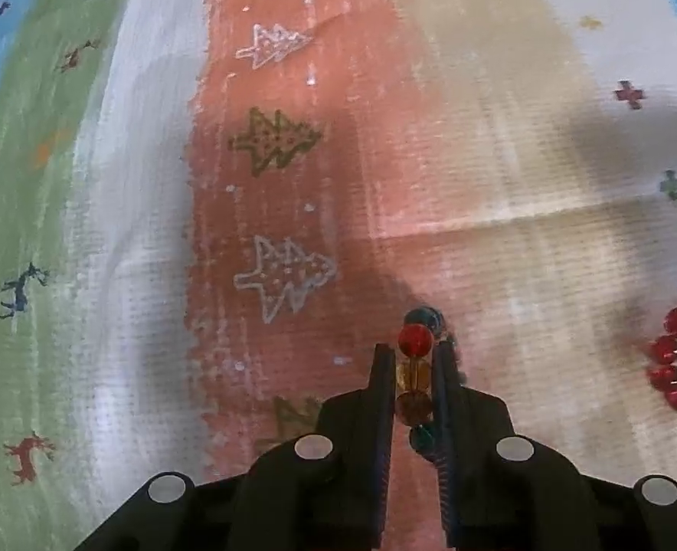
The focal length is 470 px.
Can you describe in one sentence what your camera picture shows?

My black gripper has its fingers around a few shiny coloured beads above a striped cloth printed with small trees and animals.

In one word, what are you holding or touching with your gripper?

Beads

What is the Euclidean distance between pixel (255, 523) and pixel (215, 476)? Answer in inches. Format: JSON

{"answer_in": 4.6}

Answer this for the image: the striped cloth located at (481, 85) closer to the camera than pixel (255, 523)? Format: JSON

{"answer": false}

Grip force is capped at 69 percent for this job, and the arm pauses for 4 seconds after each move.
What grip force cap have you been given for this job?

69 percent

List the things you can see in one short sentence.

I can see a patterned striped cloth, some shiny coloured beads, a cluster of red beads at the right edge, and my black gripper fingers.

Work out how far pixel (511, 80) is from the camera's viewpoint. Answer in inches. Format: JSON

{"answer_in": 8.6}

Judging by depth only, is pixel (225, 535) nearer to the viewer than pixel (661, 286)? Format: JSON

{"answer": true}

